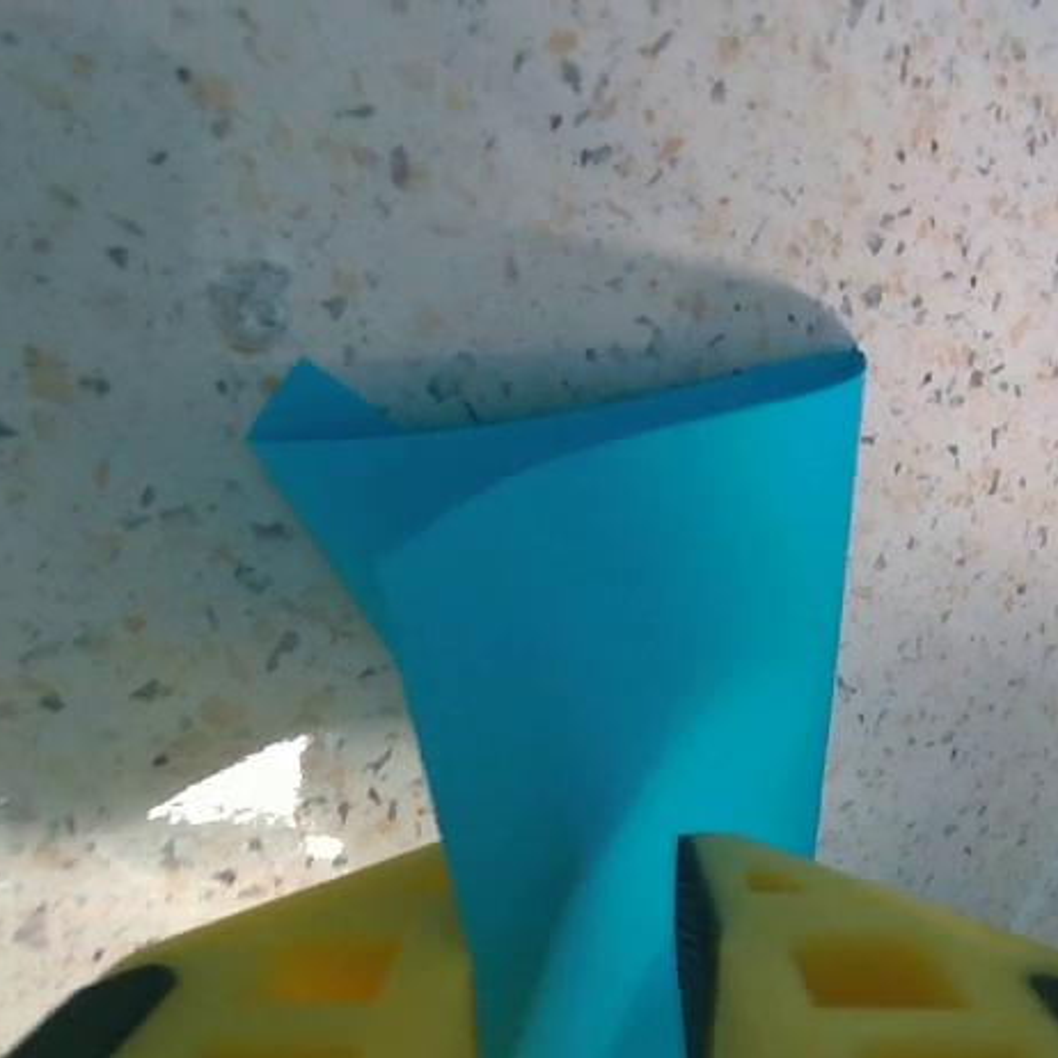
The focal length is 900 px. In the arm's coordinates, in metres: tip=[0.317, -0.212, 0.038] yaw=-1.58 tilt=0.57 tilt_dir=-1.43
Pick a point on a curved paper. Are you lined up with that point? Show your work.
Curved paper: pixel (610, 596)
Where the gripper would land: (479, 738)
Gap right in the image ≈ 0.014 m
Gap up in the image ≈ 0.021 m
Image right, in the arm's axes = (cos(yaw), sin(yaw)) = (cos(-1.58), sin(-1.58)) = (-0.009, -1.000)
Image up, in the arm's axes = (-sin(yaw), cos(yaw)) = (1.000, -0.009)
Move = gap right × image right + gap up × image up = 0.014 × (-0.009, -1.000) + 0.021 × (1.000, -0.009) = (0.021, -0.014) m
Target = tip + move = (0.317, -0.212) + (0.021, -0.014) = (0.338, -0.226) m
Distance to move = √(0.021² + (-0.014)²) = 0.025 m
Lined up (within 0.02 m)? 0.025 ≥ 0.02, so no
